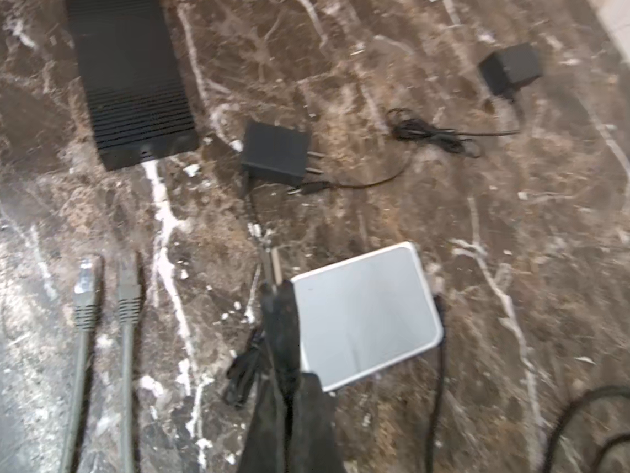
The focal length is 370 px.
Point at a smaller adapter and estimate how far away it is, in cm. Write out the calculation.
Location: (510, 68)
Edge pixels: (488, 87), (534, 48)
Apparent span = sqrt((534 - 488)^2 + (87 - 48)^2) = 60 px
True span ≈ 5.8 cm
Distance = focal length * true span / apparent span = 370 * 5.8 / 60 = 35.8 cm
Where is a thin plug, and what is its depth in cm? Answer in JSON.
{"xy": [312, 186], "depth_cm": 29.3}
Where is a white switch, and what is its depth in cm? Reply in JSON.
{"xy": [368, 315], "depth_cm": 25.5}
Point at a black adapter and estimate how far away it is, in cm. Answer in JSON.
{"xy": [275, 153], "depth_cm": 26.9}
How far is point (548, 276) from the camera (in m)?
0.326
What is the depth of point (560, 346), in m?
0.310
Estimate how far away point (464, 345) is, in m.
0.290
